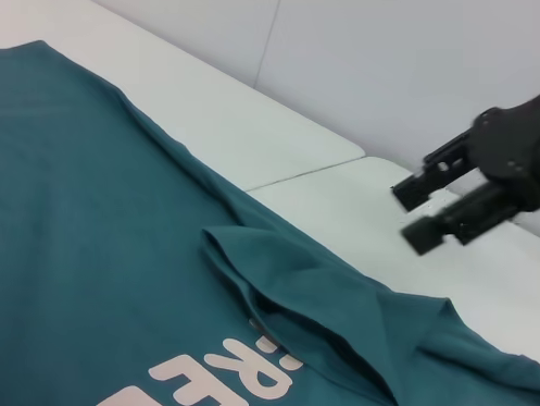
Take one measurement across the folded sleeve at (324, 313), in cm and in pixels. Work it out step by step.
Real size ≈ 14.7 cm
Edge pixels: (214, 266), (411, 351)
Apparent size = √((411 - 214)² + (351 - 266)²) = 215 px
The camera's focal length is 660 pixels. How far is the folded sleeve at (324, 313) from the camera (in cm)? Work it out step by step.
Distance = focal length · real size / apparent size = 660 · 14.7 / 215 = 45.1 cm
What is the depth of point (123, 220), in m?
0.494
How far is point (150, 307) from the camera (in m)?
0.410
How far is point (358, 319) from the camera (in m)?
0.457
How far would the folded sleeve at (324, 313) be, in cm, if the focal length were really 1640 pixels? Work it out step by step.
Distance = focal length · real size / apparent size = 1640 · 14.7 / 215 = 112.1 cm
